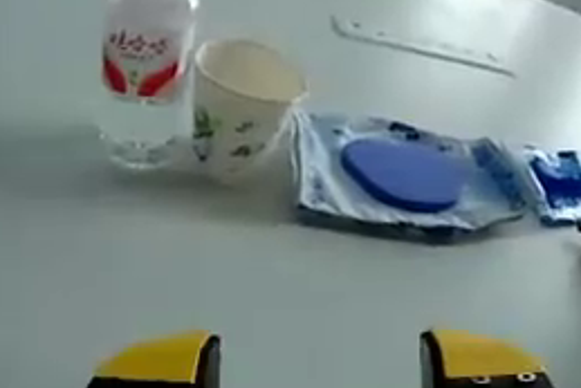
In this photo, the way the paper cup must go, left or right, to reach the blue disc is right.
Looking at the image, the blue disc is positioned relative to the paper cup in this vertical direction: down.
